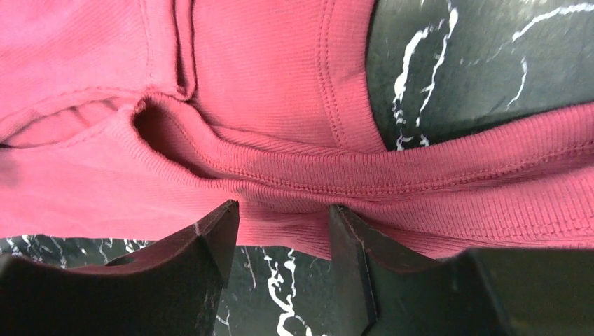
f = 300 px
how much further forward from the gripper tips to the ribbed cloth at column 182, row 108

Around 4.4 centimeters forward.

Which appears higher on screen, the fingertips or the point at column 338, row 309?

The fingertips are higher in the shot.

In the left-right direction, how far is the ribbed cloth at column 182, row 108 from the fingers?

It comes to 5.1 centimeters to the left.

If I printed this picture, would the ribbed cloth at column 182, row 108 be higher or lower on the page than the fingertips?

In the picture, the ribbed cloth at column 182, row 108 appears higher than the fingertips.

